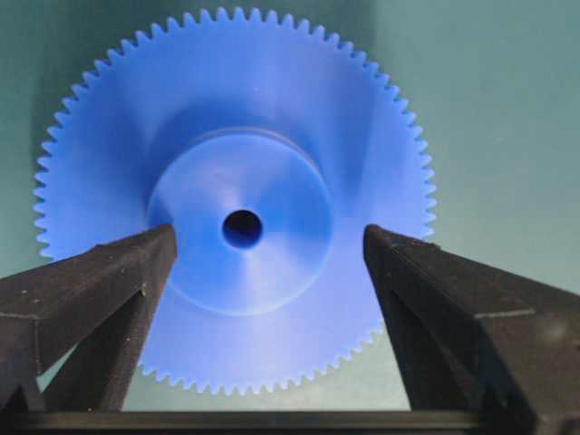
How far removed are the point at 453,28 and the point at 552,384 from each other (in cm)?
12.5

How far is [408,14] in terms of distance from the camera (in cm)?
17.7

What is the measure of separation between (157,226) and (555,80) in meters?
0.134

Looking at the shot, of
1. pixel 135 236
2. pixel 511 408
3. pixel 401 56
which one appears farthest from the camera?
pixel 401 56

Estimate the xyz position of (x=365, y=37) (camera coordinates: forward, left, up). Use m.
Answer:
(0.178, -0.027, 0.054)

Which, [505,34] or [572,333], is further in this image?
[505,34]

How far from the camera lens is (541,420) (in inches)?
3.20

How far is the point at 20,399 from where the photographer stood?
91 millimetres

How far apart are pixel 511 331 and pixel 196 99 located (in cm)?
10.2

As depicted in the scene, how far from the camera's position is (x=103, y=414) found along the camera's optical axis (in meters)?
0.087

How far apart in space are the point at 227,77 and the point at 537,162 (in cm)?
10.8

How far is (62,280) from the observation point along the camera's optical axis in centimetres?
11.4

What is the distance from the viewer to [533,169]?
19.2 cm

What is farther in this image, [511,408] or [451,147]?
[451,147]

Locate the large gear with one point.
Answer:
(236, 204)

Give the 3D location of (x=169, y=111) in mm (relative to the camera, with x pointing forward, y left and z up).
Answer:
(159, 30, 28)

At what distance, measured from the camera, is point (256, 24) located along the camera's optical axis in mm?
158

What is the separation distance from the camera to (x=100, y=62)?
157mm
